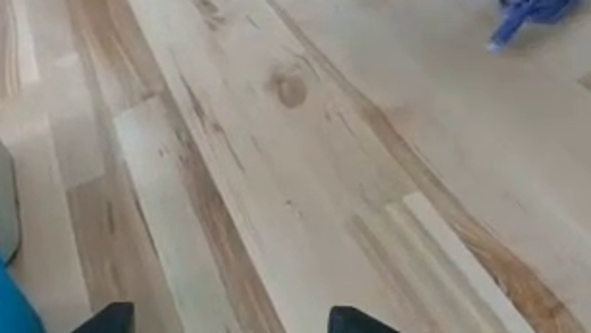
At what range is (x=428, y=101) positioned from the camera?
37.1 centimetres

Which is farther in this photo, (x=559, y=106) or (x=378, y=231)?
(x=559, y=106)

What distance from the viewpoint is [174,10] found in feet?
1.668

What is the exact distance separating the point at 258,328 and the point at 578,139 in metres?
0.178

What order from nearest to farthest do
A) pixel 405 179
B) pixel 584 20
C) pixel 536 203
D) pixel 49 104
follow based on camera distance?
pixel 536 203 → pixel 405 179 → pixel 584 20 → pixel 49 104

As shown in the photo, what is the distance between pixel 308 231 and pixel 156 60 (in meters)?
0.210

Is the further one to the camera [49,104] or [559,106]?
[49,104]

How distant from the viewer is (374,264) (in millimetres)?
307

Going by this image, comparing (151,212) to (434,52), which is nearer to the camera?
(151,212)

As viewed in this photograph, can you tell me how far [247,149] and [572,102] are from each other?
17.0cm

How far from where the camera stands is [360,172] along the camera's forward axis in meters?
0.348

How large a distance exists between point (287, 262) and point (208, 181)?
8.1 centimetres

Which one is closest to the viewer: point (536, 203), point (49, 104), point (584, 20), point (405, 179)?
point (536, 203)

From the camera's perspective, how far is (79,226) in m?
0.369

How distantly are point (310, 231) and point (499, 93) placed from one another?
0.127m

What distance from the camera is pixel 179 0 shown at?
515mm

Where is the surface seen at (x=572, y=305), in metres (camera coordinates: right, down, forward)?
(0.111, 0.058, 0.274)

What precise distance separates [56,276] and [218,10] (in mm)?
246

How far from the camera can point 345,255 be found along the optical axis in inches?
12.36

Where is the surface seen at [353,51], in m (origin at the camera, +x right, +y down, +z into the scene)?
(0.034, -0.072, 0.418)

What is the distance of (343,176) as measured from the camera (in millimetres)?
349

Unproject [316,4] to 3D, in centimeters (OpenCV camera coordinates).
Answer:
(1.2, -11.2, 46.0)

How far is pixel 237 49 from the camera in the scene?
0.450 meters
